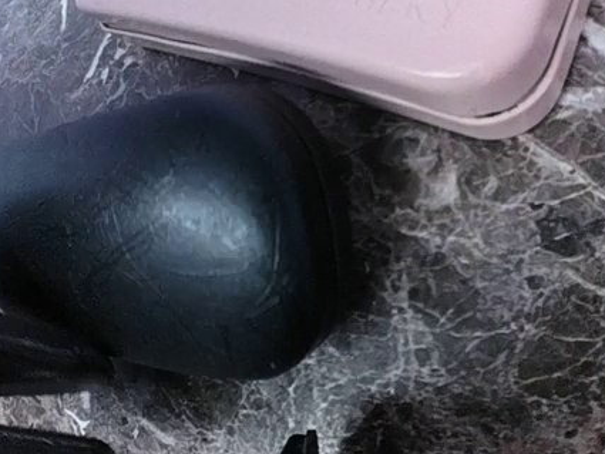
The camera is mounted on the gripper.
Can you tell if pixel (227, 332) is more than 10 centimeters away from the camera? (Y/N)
N
